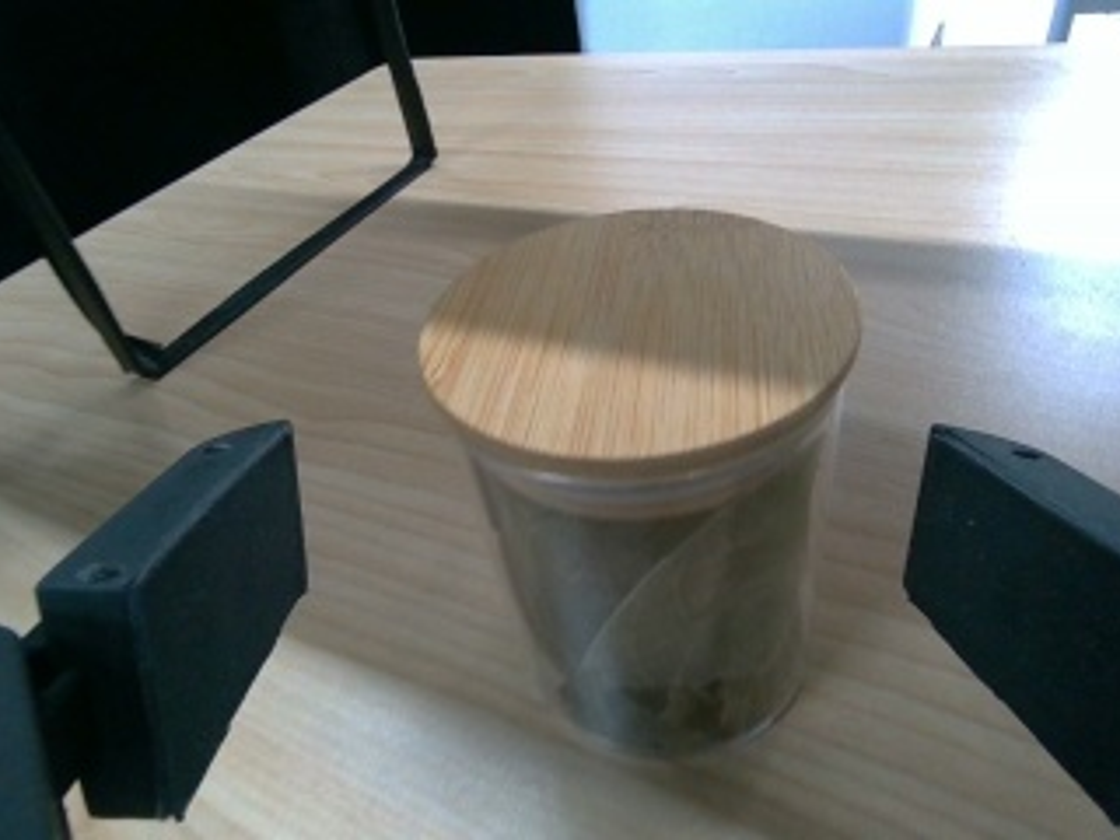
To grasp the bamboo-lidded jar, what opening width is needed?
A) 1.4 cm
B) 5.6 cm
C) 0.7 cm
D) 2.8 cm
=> B)
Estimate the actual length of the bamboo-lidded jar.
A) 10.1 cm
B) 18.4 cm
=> A)
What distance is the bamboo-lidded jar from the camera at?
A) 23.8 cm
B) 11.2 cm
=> B)
